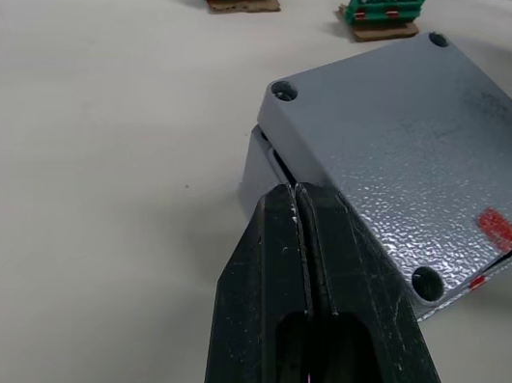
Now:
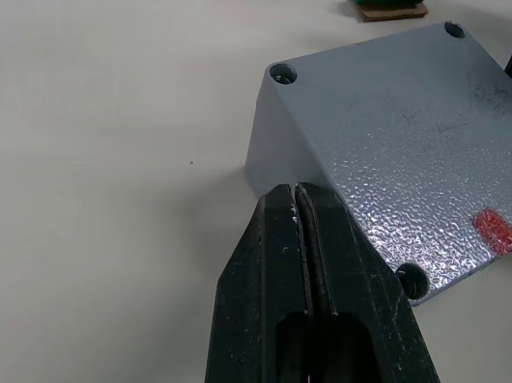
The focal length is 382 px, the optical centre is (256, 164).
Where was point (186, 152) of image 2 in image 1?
[181, 174]
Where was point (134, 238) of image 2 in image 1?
[129, 262]
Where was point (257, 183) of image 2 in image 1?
[251, 205]
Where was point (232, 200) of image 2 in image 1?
[227, 221]
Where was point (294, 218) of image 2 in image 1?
on the gripper
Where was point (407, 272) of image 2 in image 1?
on the gripper
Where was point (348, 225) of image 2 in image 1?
on the gripper
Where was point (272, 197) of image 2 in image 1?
on the gripper
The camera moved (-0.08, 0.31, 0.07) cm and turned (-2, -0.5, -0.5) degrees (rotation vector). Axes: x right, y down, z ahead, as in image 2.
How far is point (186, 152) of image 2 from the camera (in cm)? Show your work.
In image 1: (181, 174)
Lens distortion: small
Without the rotation = (181, 174) rotated by (2, 0.5, 0.5) degrees = (184, 160)
Parallax in y = 160 - 152 = 8 px, too small to triangulate
Estimated depth ≈ 14.7 cm
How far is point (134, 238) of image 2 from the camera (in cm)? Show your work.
In image 1: (129, 262)
Lens distortion: small
Without the rotation = (129, 262) rotated by (2, 0.5, 0.5) degrees = (133, 247)
Parallax in y = 247 - 238 = 9 px, too small to triangulate
Estimated depth ≈ 12.7 cm
